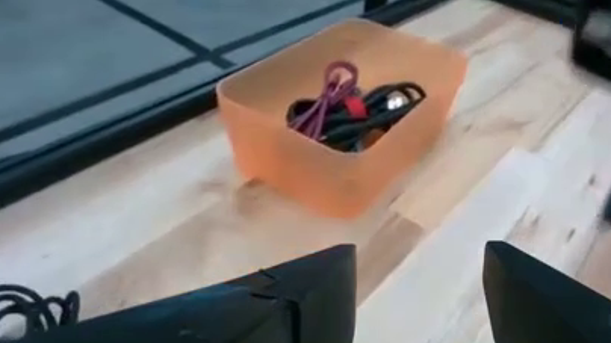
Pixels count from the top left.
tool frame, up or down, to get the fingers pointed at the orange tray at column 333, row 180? down
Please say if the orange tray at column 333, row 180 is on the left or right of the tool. left
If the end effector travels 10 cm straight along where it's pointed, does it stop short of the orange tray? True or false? true
